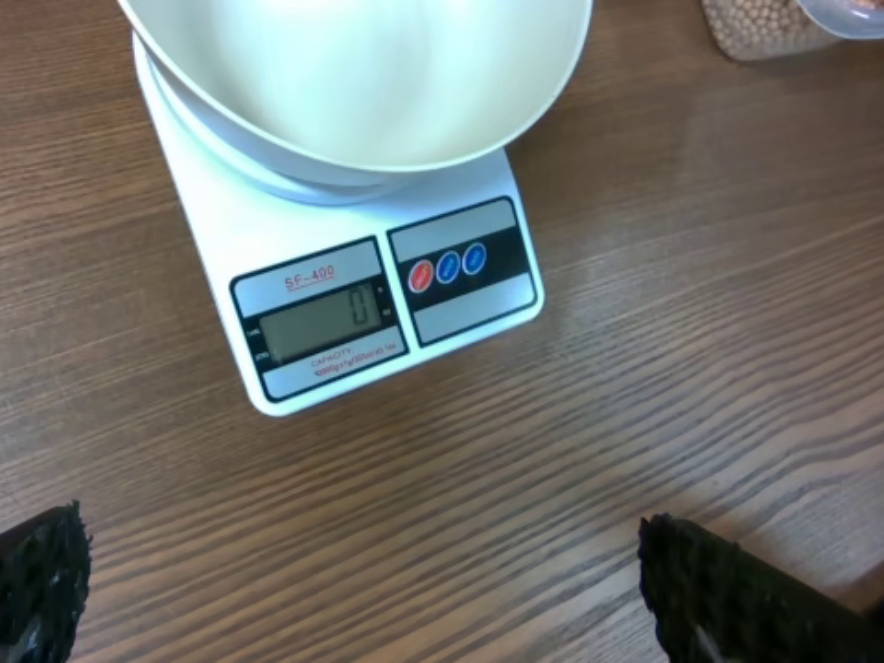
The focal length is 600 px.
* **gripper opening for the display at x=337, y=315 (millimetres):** 20
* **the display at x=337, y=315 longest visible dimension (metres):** 0.05
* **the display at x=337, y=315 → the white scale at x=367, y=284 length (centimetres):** 2
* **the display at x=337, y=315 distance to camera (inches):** 10
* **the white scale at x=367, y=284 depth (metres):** 0.26
